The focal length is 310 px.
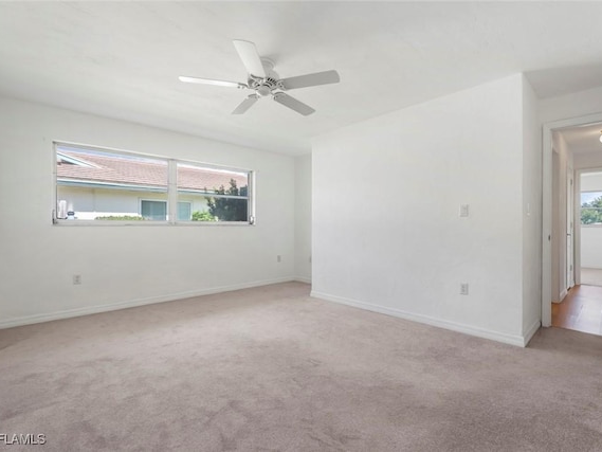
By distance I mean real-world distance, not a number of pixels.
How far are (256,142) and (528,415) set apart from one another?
487 centimetres

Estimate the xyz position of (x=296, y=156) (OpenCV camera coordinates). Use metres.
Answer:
(-0.08, -1.44, 6.49)

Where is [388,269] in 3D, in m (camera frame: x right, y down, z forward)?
(1.11, 0.55, 3.93)

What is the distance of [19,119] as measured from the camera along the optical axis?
369 centimetres

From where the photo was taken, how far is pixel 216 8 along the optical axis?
81.5 inches

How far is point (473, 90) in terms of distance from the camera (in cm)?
314

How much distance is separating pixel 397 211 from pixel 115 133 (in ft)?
12.7

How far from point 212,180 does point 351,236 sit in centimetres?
268

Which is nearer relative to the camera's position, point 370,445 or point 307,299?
point 370,445

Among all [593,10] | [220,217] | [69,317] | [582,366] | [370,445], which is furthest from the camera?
[220,217]

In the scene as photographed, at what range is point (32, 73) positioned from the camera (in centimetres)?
300

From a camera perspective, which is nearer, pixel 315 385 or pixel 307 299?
pixel 315 385

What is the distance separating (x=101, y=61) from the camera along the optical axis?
2.77 m

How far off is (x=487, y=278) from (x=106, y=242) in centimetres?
461

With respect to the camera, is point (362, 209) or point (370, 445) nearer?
point (370, 445)

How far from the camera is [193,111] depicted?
396cm

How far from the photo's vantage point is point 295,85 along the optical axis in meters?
2.51

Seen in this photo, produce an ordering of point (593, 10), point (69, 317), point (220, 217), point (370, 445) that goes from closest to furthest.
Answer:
1. point (370, 445)
2. point (593, 10)
3. point (69, 317)
4. point (220, 217)

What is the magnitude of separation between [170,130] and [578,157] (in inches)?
277

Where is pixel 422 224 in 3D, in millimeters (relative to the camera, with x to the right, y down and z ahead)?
(1412, -12, 3595)

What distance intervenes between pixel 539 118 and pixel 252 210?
4481mm

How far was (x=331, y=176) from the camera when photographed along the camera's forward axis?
467 cm

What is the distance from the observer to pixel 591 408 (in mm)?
1879
